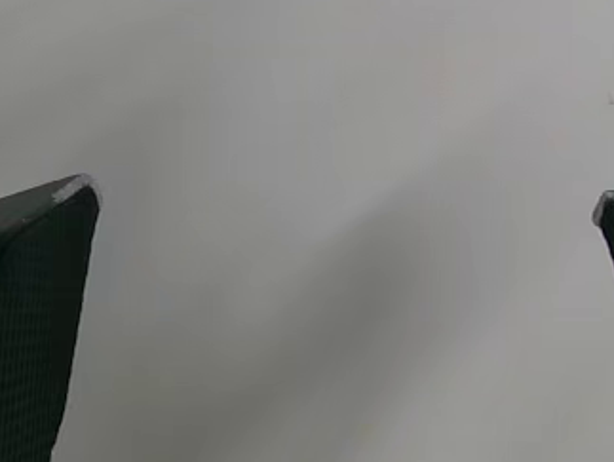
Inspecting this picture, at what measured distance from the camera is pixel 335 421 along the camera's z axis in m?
0.15

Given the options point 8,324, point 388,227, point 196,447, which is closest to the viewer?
point 8,324

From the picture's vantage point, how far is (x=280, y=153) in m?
0.15

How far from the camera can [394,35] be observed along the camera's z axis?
0.522 feet

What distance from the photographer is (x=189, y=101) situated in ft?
0.48

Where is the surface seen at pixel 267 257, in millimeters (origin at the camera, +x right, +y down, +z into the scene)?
(-8, 5, 148)

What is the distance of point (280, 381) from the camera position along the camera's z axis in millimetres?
146

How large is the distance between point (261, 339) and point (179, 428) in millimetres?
22

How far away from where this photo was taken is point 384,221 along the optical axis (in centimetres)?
15.5

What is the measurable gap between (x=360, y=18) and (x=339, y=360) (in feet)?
0.24

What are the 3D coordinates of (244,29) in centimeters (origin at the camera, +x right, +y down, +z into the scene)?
(-1.3, -4.1, 15.0)

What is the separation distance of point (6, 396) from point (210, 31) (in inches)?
3.80

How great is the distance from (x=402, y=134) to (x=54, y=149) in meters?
0.07

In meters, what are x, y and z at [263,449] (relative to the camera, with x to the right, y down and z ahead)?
(-0.008, 0.040, 0.142)

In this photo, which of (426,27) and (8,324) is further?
(426,27)

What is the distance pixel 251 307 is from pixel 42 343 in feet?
0.22

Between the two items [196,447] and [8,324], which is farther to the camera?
[196,447]

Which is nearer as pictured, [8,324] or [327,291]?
[8,324]

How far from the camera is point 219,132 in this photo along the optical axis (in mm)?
147

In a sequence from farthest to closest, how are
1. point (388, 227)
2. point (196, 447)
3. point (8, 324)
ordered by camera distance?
point (388, 227), point (196, 447), point (8, 324)

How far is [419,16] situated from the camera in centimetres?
16.1

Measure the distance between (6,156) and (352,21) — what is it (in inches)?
2.98

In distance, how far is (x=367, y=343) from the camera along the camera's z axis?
15.2cm
